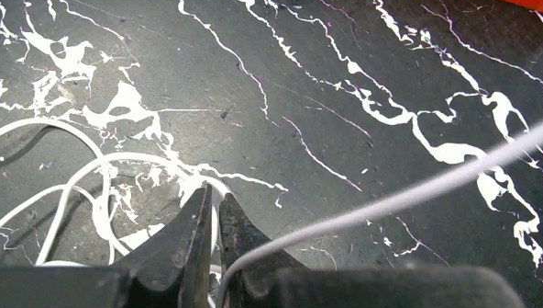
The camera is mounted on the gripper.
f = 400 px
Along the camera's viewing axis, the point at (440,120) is 23.2 centimetres out.
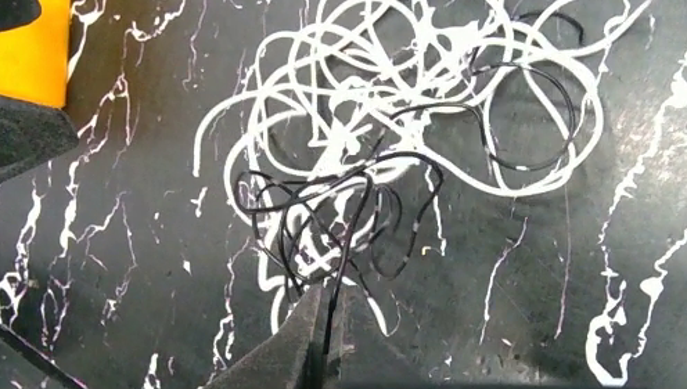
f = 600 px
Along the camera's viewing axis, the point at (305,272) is 28.0 centimetres out.
